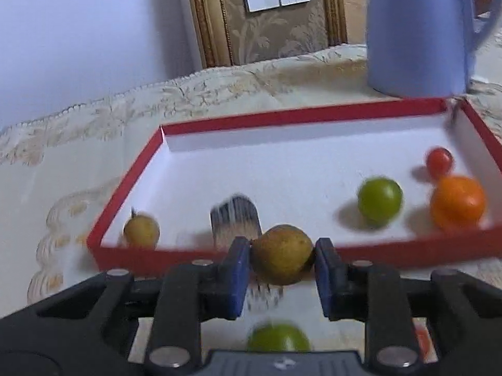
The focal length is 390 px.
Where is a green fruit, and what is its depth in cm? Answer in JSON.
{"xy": [379, 197], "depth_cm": 26.6}
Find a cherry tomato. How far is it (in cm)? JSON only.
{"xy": [440, 159], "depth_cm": 30.4}
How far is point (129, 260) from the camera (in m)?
0.244
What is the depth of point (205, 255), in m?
0.232
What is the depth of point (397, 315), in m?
0.075
